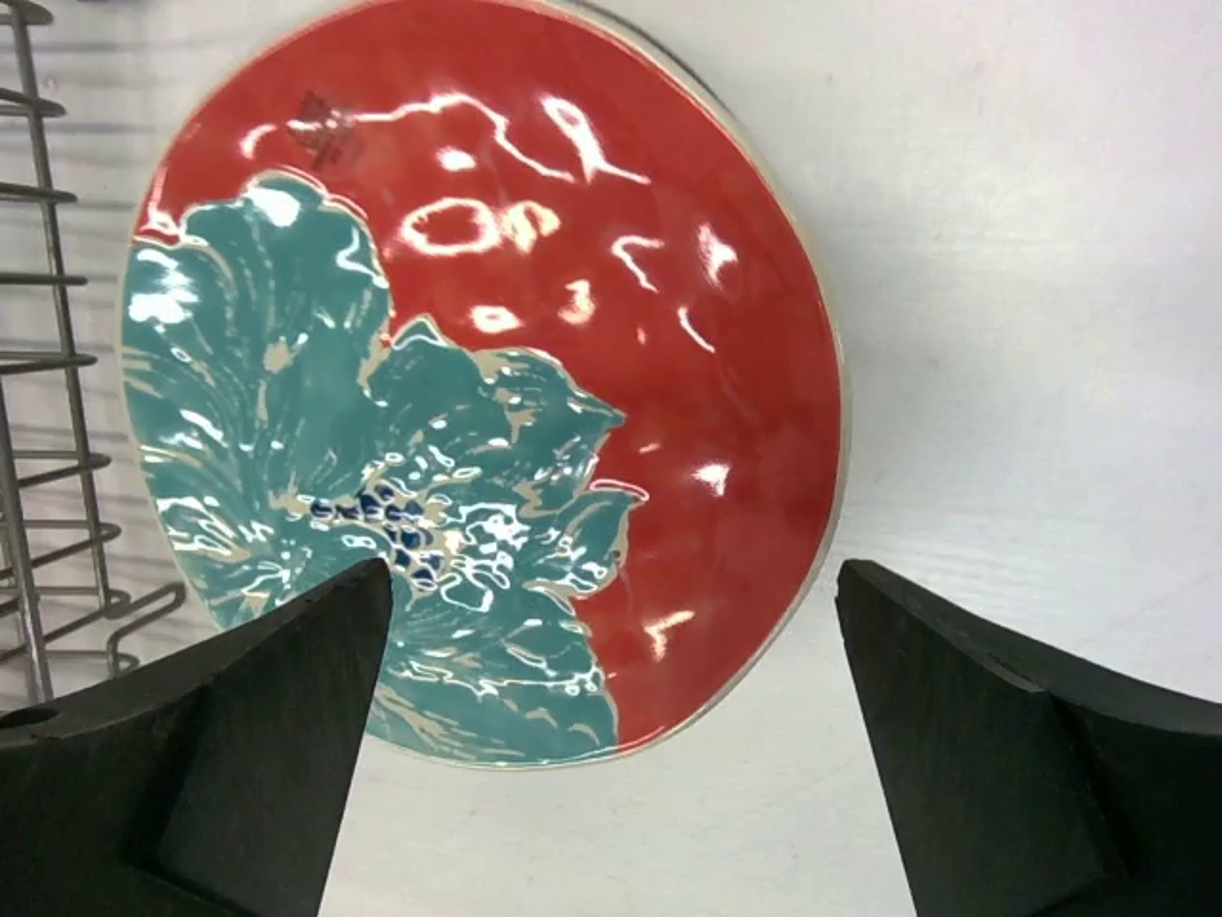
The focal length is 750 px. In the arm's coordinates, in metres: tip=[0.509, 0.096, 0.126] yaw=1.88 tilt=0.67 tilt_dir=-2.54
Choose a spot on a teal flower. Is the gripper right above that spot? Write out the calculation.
Teal flower: at (497, 365)
Going straight down, the gripper lands at: (661, 502)
Offset right in the image ~ -0.048 m
Offset up in the image ~ 0.037 m
Image right, in the arm's axes = (cos(yaw), sin(yaw)) = (cos(1.88), sin(1.88)) = (-0.304, 0.953)
Image up, in the arm's axes = (-sin(yaw), cos(yaw)) = (-0.953, -0.304)
Move = offset right * image right + offset up * image up = -0.048 * (-0.304, 0.953) + 0.037 * (-0.953, -0.304) = (-0.021, -0.057) m
Target = tip + move = (0.509, 0.096) + (-0.021, -0.057) = (0.488, 0.039) m
Distance to move = sqrt((-0.021)**2 + (-0.057)**2) = 0.061 m
Lined up (within 0.02 m)? 0.061 >= 0.02, so no
